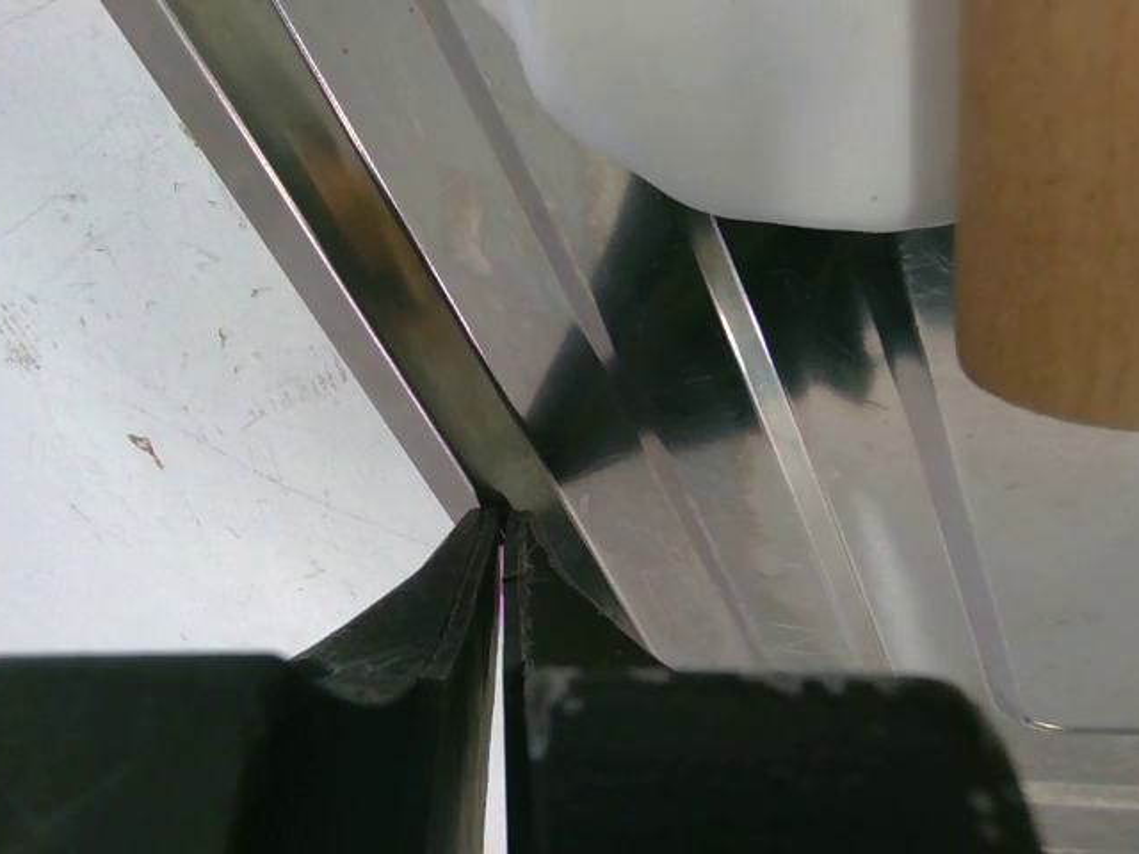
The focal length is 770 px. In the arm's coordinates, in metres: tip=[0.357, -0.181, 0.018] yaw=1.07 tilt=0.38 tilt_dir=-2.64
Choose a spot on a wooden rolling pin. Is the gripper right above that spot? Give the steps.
Wooden rolling pin: at (1125, 93)
Where the gripper would land: (518, 498)
Offset right in the image ≈ 0.063 m
Offset up in the image ≈ 0.091 m
Image right, in the arm's axes = (cos(yaw), sin(yaw)) = (cos(1.07), sin(1.07)) = (0.480, 0.877)
Image up, in the arm's axes = (-sin(yaw), cos(yaw)) = (-0.877, 0.480)
Move = offset right × image right + offset up × image up = 0.063 × (0.480, 0.877) + 0.091 × (-0.877, 0.480) = (-0.050, 0.099) m
Goal = tip + move = (0.357, -0.181) + (-0.050, 0.099) = (0.307, -0.082) m
Length of the move = √((-0.050)² + 0.099²) = 0.111 m
Lined up (within 0.02 m)? 0.111 ≥ 0.02, so no
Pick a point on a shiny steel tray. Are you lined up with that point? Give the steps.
Shiny steel tray: at (643, 365)
Where the gripper would land: (518, 498)
Offset right in the image ≈ 0.022 m
Offset up in the image ≈ 0.036 m
Image right, in the arm's axes = (cos(yaw), sin(yaw)) = (cos(1.07), sin(1.07)) = (0.480, 0.877)
Image up, in the arm's axes = (-sin(yaw), cos(yaw)) = (-0.877, 0.480)
Move = offset right × image right + offset up × image up = 0.022 × (0.480, 0.877) + 0.036 × (-0.877, 0.480) = (-0.021, 0.037) m
Goal = tip + move = (0.357, -0.181) + (-0.021, 0.037) = (0.336, -0.144) m
Length of the move = √((-0.021)² + 0.037²) = 0.043 m
Lined up (within 0.02 m)? 0.043 ≥ 0.02, so no
